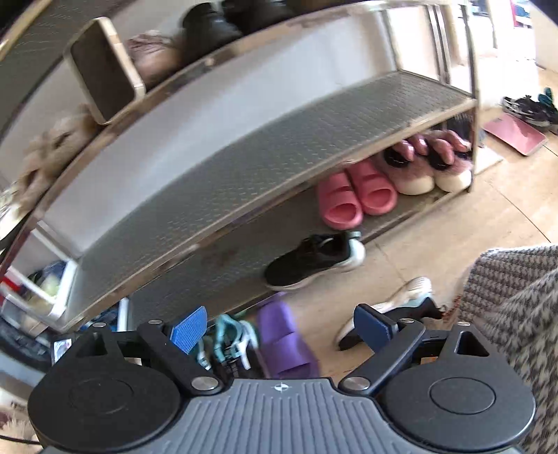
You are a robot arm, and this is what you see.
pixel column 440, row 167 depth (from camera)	22.0in.
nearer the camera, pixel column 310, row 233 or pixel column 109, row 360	Pixel column 109, row 360.
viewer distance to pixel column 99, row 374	1.9in.
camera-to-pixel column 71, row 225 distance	25.0in.
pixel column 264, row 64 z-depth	21.4in.
